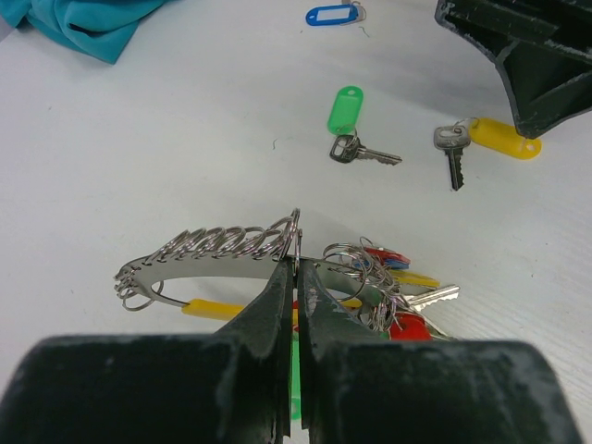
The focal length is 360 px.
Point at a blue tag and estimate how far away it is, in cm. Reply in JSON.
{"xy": [324, 16], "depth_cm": 33.3}
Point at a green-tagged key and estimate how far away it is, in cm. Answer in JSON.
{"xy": [350, 96], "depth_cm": 28.9}
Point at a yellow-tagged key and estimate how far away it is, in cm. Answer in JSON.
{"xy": [498, 136], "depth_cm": 24.4}
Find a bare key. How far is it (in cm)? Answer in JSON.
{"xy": [348, 148], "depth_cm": 27.0}
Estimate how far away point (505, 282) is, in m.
0.215
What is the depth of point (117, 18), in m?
0.361
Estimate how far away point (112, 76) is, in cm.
35.9
